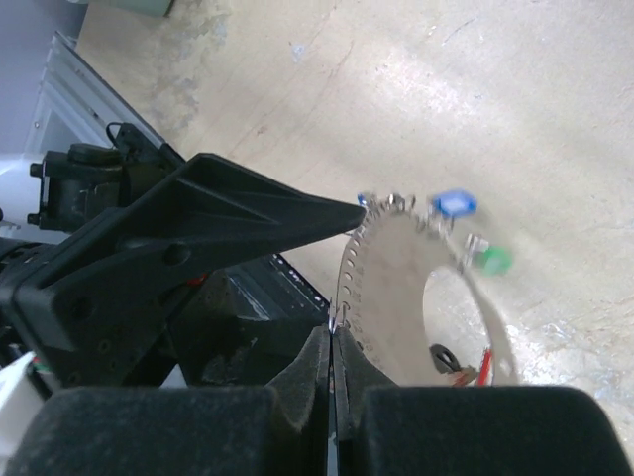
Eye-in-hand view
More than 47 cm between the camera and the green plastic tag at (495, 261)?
Nope.
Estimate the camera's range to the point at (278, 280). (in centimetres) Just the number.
47.0
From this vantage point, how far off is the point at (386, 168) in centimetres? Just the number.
39.5
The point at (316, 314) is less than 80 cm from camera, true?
Yep.
